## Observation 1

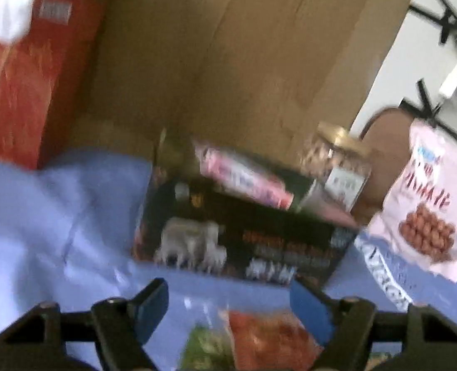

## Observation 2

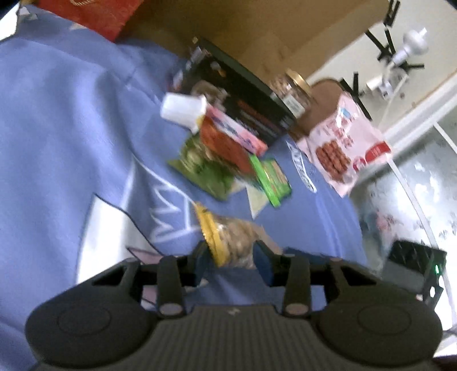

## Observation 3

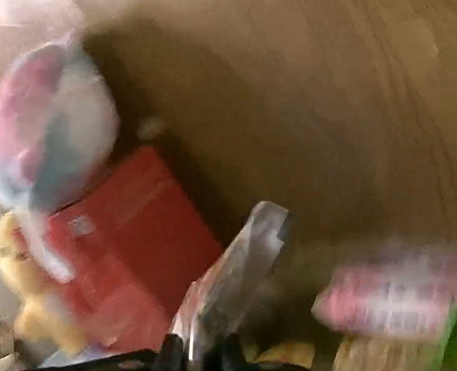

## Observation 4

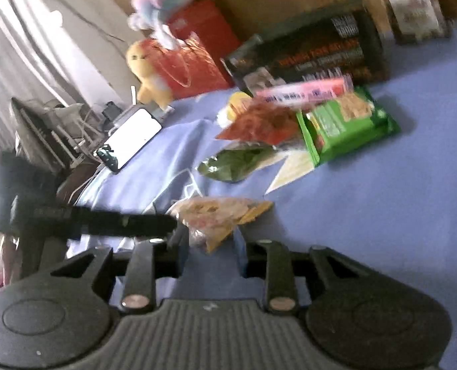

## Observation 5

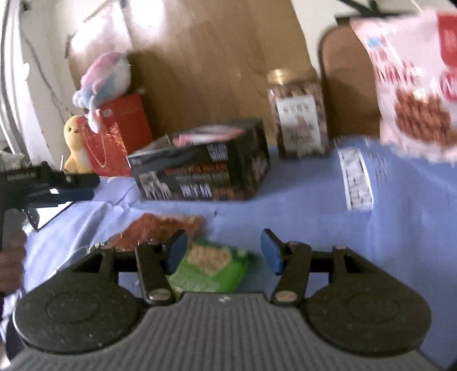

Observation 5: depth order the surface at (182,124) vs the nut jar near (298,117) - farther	The surface at (182,124).
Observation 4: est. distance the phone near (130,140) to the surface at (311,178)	44.9 centimetres.
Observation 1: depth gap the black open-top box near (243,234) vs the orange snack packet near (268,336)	5.6 centimetres.
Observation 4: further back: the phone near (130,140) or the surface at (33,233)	The phone near (130,140).
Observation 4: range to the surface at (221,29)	43.8 centimetres.
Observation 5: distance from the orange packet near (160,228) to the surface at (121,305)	16.0 centimetres.
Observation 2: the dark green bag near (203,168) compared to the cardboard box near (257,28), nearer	The dark green bag.
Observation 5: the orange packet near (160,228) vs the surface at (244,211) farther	The surface at (244,211).
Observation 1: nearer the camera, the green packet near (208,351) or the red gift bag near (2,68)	The green packet.
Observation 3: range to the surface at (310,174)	37.8 centimetres.
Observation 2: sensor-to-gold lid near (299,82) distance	40.1 centimetres.
